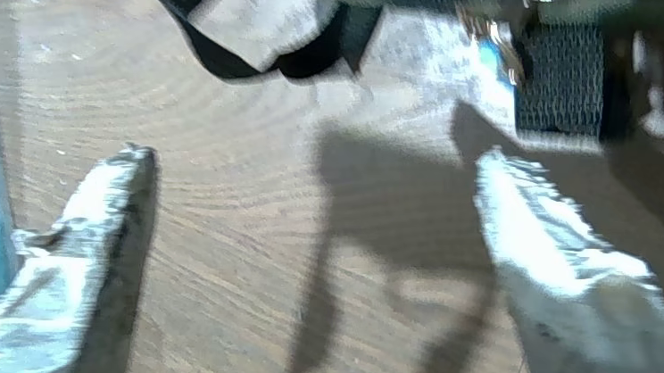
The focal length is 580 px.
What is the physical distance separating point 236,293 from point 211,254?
3.5 cm

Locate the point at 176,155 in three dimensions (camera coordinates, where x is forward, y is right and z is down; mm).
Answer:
(423, -118, -23)

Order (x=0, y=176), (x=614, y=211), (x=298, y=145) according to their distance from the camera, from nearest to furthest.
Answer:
1. (x=614, y=211)
2. (x=298, y=145)
3. (x=0, y=176)

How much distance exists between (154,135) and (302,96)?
0.132 m

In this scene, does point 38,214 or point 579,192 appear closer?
point 579,192

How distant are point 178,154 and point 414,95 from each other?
7.25 inches

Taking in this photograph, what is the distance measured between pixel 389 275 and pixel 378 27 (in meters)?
0.151

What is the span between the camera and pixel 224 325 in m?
0.443

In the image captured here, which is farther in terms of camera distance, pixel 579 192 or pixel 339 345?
pixel 339 345

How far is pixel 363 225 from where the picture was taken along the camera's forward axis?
37.0 cm

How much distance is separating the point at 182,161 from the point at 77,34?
137mm

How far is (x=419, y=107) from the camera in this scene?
338 mm

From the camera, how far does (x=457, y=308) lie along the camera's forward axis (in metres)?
0.356

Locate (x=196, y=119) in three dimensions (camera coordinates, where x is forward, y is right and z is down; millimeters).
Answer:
(408, -98, -48)

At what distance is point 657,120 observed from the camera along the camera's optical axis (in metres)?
0.289

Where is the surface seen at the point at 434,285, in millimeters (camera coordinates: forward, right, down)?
(359, 61, 61)

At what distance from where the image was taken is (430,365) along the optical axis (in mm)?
372

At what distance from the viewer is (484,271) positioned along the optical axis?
343 mm

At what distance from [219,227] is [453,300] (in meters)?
0.174

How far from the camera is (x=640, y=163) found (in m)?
0.297

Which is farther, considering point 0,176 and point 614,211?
point 0,176

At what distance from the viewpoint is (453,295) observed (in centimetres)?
35.4

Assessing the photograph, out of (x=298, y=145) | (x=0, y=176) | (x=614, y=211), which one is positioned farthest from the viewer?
(x=0, y=176)
